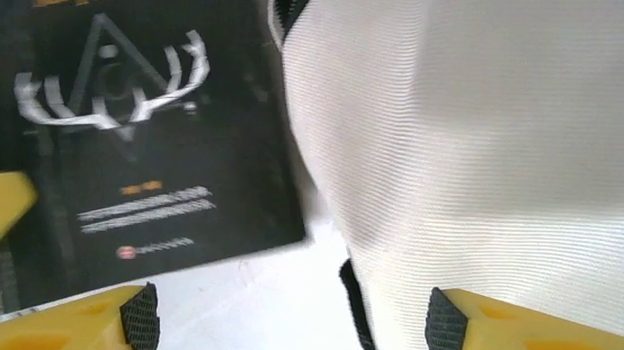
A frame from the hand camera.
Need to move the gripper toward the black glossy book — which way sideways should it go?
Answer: Left
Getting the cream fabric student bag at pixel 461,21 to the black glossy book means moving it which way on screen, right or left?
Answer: Left
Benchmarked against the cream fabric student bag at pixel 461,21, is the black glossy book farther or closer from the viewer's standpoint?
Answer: Farther
